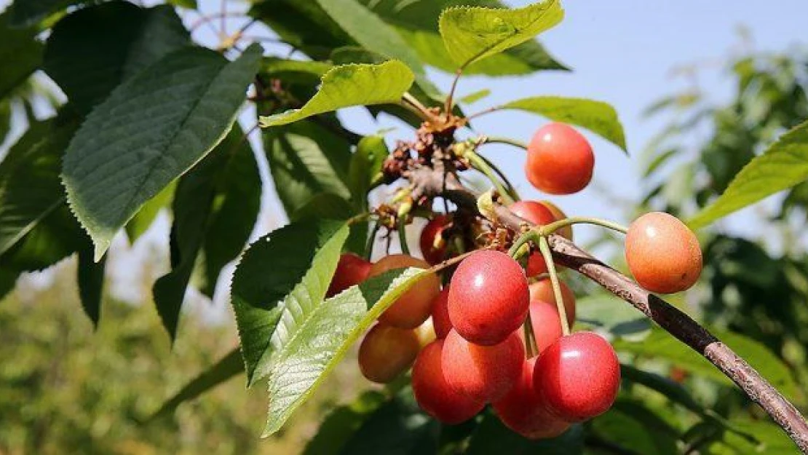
Q1. Based on this photo, what's the distance between the cherry at pixel (488, 298) and the cluster of cherries at pixel (512, 311)? In m, please. Round it. Leave out the unit.
A1. 0.01

Q2. How far is the green leaf at pixel (151, 135) from me, looking through this camera? In m, please. Round it. Leave out the unit.
A2. 0.35

Q3. Checking: how far is the cherry at pixel (488, 298) from my camera right now? In m, please. Round it. Leave out the unit.
A3. 0.30

